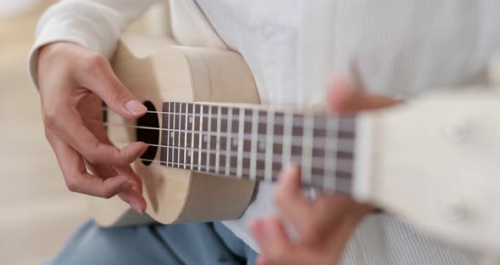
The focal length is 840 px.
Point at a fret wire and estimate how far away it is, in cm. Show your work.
Position in the image: (269, 144)
Opposite edges: (268, 179), (270, 110)
Apparent span = √((270 − 268)² + (179 − 110)²) = 69 px
Real span ≈ 4.1 cm
Depth = focal length × real span / apparent span = 840 × 4.1 / 69 = 49.9 cm
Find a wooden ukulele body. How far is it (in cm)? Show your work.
Position in the image: (177, 87)
Opposite edges: (174, 222), (180, 47)
Apparent span = √((180 − 174)² + (222 − 47)²) = 175 px
Real span ≈ 13.4 cm
Depth = focal length × real span / apparent span = 840 × 13.4 / 175 = 64.3 cm
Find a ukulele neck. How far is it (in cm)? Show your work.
Position in the image: (258, 143)
Opposite edges: (162, 132), (353, 155)
Apparent span = √((353 − 162)² + (155 − 132)²) = 192 px
Real span ≈ 11.6 cm
Depth = focal length × real span / apparent span = 840 × 11.6 / 192 = 50.8 cm
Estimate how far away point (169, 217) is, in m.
0.653
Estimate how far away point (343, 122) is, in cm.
44.7
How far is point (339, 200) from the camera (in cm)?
45.8
